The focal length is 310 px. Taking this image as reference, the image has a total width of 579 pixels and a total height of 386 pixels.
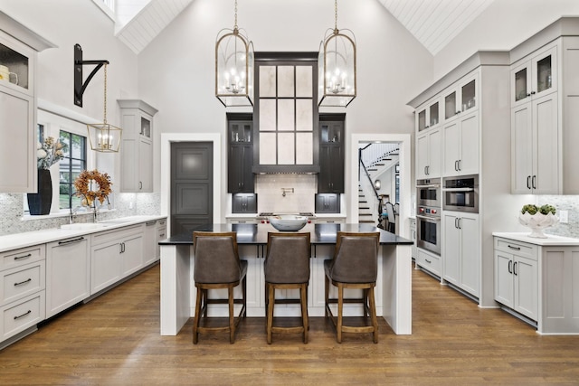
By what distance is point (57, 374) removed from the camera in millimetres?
2266

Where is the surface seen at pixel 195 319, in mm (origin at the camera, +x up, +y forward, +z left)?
(-1084, 2693, 801)

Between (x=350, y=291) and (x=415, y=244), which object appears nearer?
(x=350, y=291)

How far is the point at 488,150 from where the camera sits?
357 cm

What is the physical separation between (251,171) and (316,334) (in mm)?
3388

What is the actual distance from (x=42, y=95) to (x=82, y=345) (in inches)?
112

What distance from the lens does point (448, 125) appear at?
4.33m

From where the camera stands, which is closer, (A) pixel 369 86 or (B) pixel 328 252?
(B) pixel 328 252

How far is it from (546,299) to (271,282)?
250 centimetres

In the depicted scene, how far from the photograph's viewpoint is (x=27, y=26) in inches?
112

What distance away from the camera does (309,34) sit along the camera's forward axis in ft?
19.7

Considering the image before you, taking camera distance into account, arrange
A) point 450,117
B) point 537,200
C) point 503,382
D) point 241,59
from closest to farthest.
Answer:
point 503,382, point 241,59, point 537,200, point 450,117

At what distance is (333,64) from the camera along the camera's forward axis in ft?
9.24

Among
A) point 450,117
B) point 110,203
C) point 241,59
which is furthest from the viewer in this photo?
point 110,203

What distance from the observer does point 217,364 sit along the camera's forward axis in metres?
2.39

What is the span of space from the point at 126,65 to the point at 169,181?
2173 mm

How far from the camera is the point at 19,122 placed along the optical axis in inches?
114

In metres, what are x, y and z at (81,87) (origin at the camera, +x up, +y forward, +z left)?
(1.44, 4.29, 2.83)

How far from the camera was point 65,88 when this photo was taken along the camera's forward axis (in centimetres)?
404

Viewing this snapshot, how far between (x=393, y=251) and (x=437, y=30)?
4.56 metres

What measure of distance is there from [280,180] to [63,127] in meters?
3.56

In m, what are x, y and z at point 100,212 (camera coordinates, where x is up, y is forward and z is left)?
(-0.30, 4.80, 2.88)

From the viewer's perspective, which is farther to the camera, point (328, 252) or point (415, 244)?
point (415, 244)
